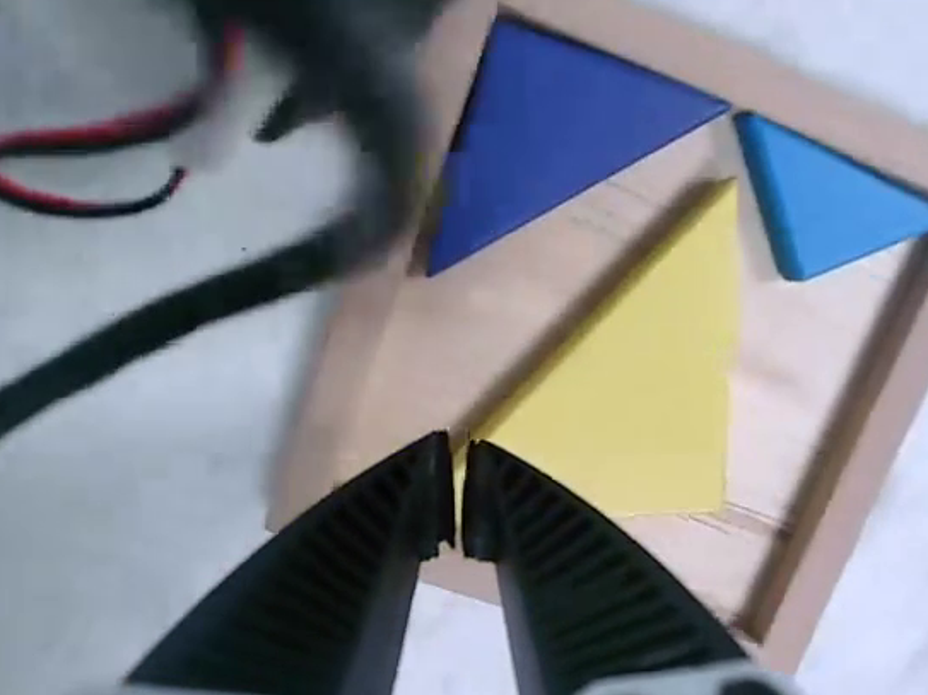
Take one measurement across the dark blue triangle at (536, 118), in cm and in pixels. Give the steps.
Actual size ~ 3.8 cm
Edge pixels: (489, 33), (579, 194)
Size in the image = sqrt((579 - 489)**2 + (194 - 33)**2) = 184 px
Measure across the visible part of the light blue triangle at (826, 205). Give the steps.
Actual size ~ 2.8 cm
Edge pixels: (790, 281), (849, 158)
Size in the image = sqrt((849 - 790)**2 + (281 - 158)**2) = 136 px
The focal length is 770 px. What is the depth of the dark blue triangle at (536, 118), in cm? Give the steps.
Depth = focal length * actual size / size in the image = 770 * 3.8 / 184 = 15.9 cm
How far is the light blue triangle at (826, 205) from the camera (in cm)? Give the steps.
Depth = focal length * actual size / size in the image = 770 * 2.8 / 136 = 15.9 cm
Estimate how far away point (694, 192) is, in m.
0.170
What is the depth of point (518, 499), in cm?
11.5
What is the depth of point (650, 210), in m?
0.169
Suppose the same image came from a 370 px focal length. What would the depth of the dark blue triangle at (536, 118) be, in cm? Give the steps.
Depth = focal length * actual size / size in the image = 370 * 3.8 / 184 = 7.6 cm
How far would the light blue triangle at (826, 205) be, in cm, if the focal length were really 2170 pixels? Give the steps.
Depth = focal length * actual size / size in the image = 2170 * 2.8 / 136 = 44.7 cm
